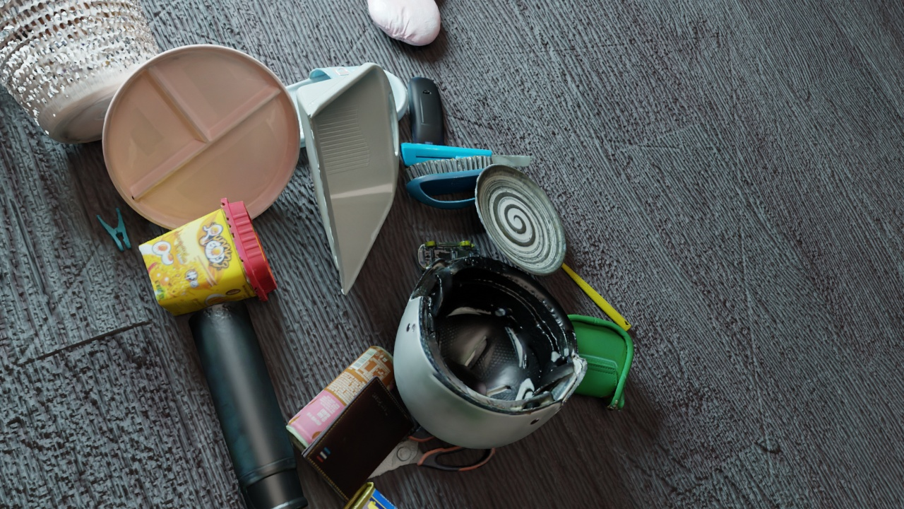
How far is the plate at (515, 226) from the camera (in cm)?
92.2
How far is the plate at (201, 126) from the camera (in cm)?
77.8
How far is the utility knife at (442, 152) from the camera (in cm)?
97.7
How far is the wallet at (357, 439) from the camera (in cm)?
75.3
